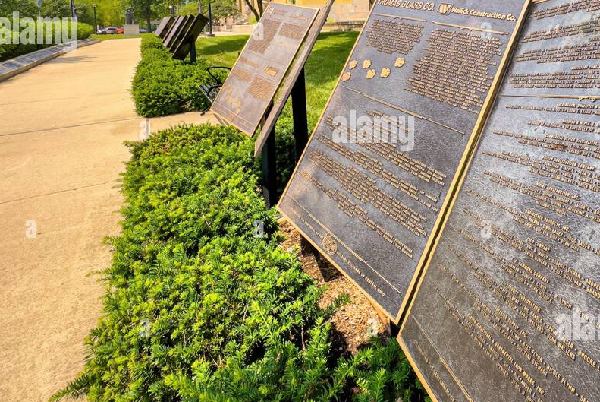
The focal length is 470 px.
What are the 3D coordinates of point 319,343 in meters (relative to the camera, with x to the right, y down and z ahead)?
(0.11, 0.68, 2.34)

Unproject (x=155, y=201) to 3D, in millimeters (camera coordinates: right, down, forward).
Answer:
(-1173, -7, 4147)

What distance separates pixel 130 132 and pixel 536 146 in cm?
804

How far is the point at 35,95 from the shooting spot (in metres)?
13.4

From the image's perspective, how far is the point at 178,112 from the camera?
9840 mm

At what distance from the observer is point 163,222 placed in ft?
12.5

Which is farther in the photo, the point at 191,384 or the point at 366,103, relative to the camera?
the point at 366,103

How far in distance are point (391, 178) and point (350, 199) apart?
358 millimetres

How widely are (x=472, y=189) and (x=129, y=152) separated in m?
6.36

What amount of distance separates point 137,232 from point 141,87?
738cm

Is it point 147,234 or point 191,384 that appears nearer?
point 191,384

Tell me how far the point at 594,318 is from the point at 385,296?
3.70ft

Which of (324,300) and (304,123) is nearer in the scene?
(324,300)

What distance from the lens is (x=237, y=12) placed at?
59296 mm

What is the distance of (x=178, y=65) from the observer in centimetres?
1179

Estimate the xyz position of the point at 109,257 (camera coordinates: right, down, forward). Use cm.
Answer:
(-162, 48, 446)

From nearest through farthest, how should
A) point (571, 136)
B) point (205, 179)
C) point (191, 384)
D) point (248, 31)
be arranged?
point (571, 136)
point (191, 384)
point (205, 179)
point (248, 31)

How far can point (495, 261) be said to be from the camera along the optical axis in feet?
6.00

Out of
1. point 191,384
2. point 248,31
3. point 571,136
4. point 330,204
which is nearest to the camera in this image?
point 571,136

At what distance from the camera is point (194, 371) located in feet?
7.55

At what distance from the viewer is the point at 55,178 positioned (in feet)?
21.8

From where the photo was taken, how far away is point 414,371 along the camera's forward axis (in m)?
2.13

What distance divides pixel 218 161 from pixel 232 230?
5.72ft
